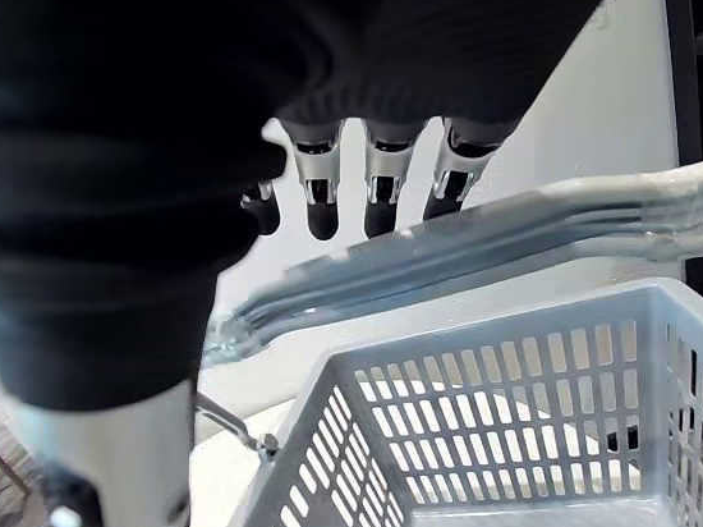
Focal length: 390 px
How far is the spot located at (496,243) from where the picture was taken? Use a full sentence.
In this image, the depth of the spot located at (496,243) is roughly 120 millimetres.

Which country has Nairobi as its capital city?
Nairobi is the capital city of Kenya.

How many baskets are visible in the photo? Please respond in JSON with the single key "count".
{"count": 1}

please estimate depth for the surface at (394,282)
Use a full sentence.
In this image, the depth of the surface at (394,282) is roughly 127 millimetres.

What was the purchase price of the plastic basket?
The price of the basket cannot be determined from the photo.

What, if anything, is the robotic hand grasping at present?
Nothing appears to be grasped.

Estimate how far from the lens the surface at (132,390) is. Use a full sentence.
From where the picture was taken, the surface at (132,390) is about 67 millimetres away.

